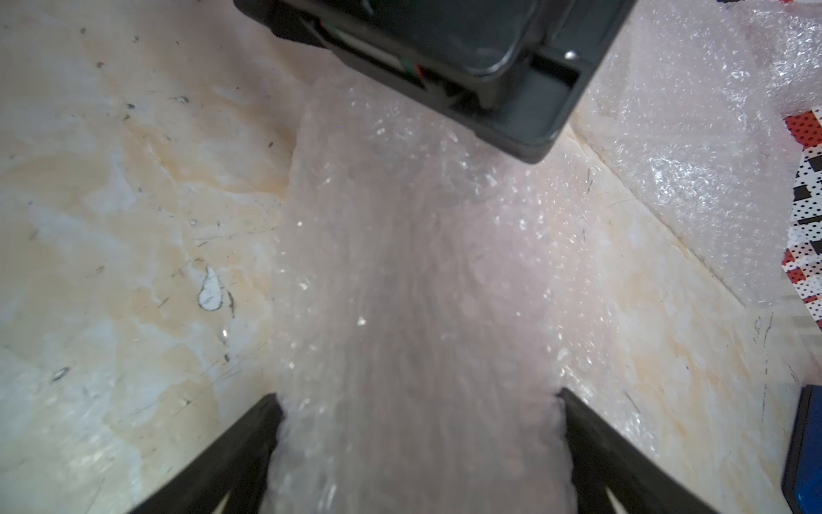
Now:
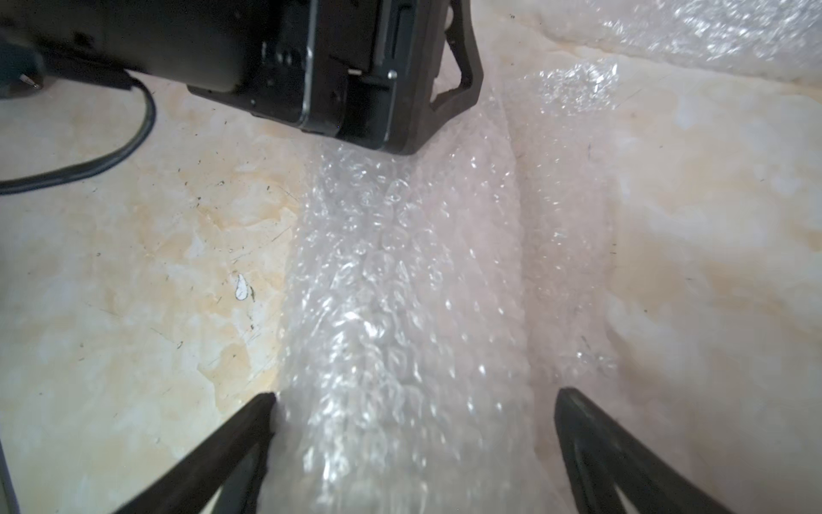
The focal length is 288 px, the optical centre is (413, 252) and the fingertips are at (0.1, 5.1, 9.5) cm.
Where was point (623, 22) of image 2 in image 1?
[624, 146]
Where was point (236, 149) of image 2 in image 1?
[216, 56]
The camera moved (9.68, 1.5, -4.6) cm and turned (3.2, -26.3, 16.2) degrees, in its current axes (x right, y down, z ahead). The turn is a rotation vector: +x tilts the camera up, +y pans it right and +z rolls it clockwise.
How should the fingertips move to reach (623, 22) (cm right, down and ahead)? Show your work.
Match in image 1: (624, 146)
Lens distortion: small
With the camera's turn undone = (624, 146) rotated by (-3.2, 26.3, -16.2) degrees = (865, -11)
Shift in x = 865 - 623 = 242 px
Pixels from centre = 865 - 413 = 452 px
Depth = (focal length * move right - pixels from centre * move ahead) / shift = (288 * 9.68 - 452 * (-4.6)) / 242 = (2787.84 - (-2079.2)) / 242 = 4867.04 / 242 = 20.1 cm
Right of the camera ~ 14.7 cm
Down from the camera ~ -15.1 cm
Offset = (right, down, depth) - fingertips = (14.7, -15.1, 20.1) - (0.1, 5.1, 9.5) = (14.6, -20.2, 10.6) cm
Would the fingertips close on that exact spot? no
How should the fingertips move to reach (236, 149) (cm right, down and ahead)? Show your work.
Match in image 1: (216, 56)
Lens distortion: small
With the camera's turn undone = (216, 56) rotated by (-3.2, 26.3, -16.2) degrees = (341, 145)
Shift in x = 341 - 236 = 105 px
Pixels from centre = 341 - 413 = -72 px
Depth = (focal length * move right - pixels from centre * move ahead) / shift = (288 * 9.68 - (-72) * (-4.6)) / 105 = (2787.84 - 331.2) / 105 = 2456.64 / 105 = 23.4 cm
Right of the camera ~ -14.5 cm
Down from the camera ~ -7.8 cm
Offset = (right, down, depth) - fingertips = (-14.5, -7.8, 23.4) - (0.1, 5.1, 9.5) = (-14.6, -12.9, 13.9) cm
Would the fingertips close on that exact spot? no
